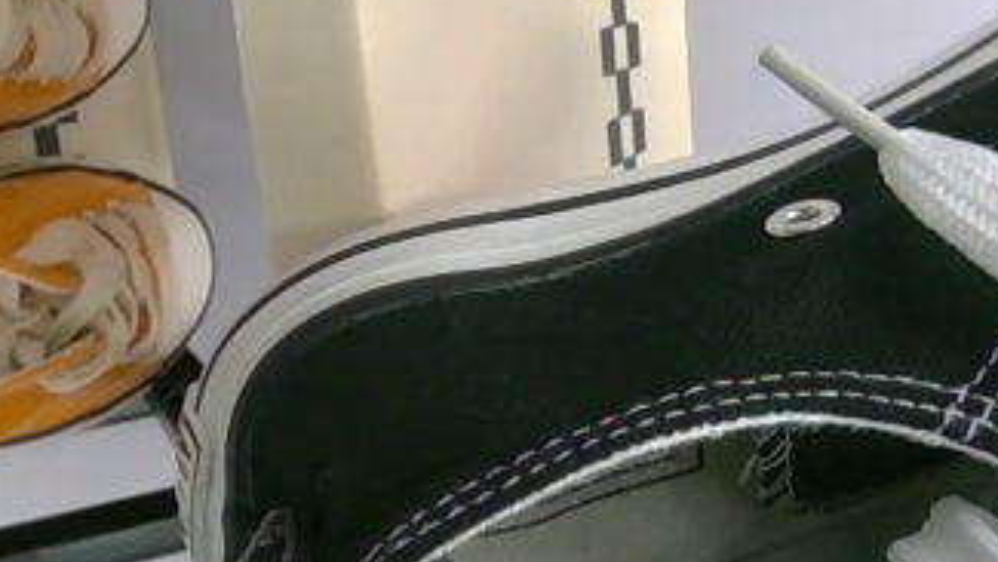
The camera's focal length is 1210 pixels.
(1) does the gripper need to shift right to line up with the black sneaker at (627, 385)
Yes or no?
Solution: yes
